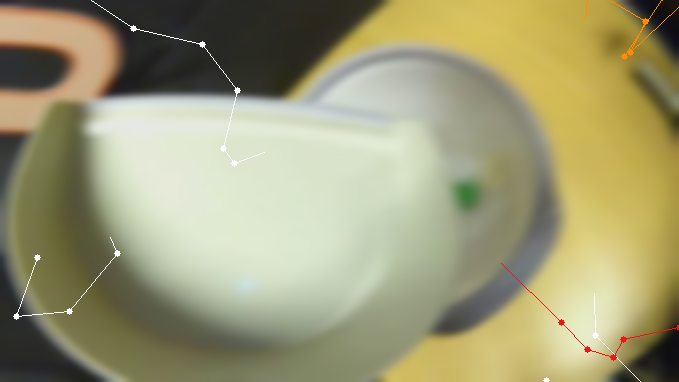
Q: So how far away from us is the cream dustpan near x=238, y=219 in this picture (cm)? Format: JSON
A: {"estimate_cm": 14.4}
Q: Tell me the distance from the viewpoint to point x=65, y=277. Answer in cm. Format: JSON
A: {"estimate_cm": 9.6}
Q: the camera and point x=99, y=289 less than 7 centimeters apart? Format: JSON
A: {"estimate": false}
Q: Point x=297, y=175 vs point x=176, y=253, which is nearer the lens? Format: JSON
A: {"estimate": "point x=176, y=253"}
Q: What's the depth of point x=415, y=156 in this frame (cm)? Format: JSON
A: {"estimate_cm": 17.2}
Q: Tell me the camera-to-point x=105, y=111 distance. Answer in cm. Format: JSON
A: {"estimate_cm": 12.9}
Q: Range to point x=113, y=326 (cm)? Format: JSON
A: {"estimate_cm": 9.8}
